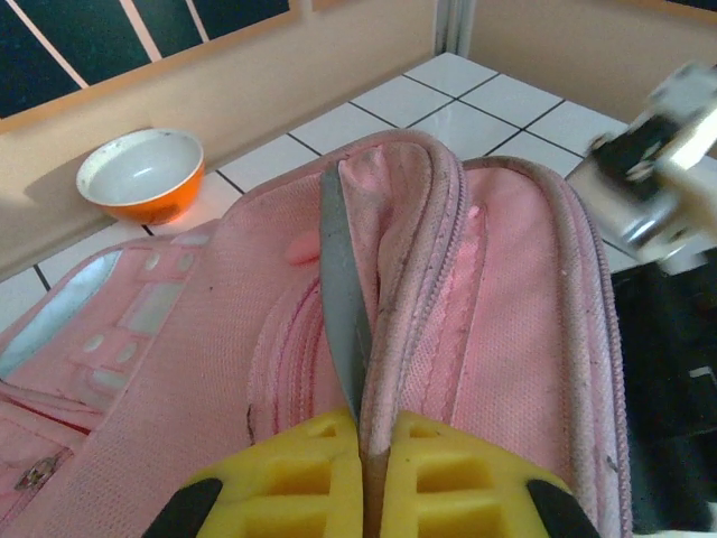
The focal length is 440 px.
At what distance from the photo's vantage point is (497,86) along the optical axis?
0.59 metres

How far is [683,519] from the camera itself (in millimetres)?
97

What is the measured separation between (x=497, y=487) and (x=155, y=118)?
1.625ft

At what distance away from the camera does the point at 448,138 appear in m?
0.52

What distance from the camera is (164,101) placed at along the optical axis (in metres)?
0.46

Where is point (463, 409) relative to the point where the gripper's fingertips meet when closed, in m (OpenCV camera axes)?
(0.022, -0.004, 0.004)

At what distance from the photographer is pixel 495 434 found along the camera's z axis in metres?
0.09

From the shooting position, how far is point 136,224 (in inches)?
17.26

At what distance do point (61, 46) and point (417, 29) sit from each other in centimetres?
46.4

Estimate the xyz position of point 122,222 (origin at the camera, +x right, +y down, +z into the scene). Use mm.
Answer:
(-236, -49, 445)

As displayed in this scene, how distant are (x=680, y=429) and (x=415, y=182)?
0.276ft

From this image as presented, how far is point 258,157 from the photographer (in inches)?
20.03

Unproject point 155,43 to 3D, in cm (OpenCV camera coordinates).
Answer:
(-19.4, -22.0, 42.2)

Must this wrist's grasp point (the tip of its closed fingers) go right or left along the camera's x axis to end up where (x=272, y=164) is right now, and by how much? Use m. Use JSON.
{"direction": "left", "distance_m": 0.096}

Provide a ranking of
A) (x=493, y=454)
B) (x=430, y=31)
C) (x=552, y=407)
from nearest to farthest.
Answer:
(x=493, y=454), (x=552, y=407), (x=430, y=31)

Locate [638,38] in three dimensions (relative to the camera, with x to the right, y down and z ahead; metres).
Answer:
(0.329, -0.271, 0.512)

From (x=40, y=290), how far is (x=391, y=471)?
1.438ft

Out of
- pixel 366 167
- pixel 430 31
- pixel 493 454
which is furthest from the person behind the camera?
pixel 430 31

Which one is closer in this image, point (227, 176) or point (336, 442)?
point (336, 442)

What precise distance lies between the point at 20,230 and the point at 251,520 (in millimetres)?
485

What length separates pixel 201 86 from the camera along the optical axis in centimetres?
47.4

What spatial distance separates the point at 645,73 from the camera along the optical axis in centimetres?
52.1

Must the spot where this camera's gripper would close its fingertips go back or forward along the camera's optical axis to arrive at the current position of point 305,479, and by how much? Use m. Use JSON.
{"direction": "back", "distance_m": 0.021}

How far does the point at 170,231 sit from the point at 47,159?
0.13 m

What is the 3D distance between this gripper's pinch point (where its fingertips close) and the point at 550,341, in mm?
47

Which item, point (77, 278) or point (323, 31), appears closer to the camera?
point (77, 278)
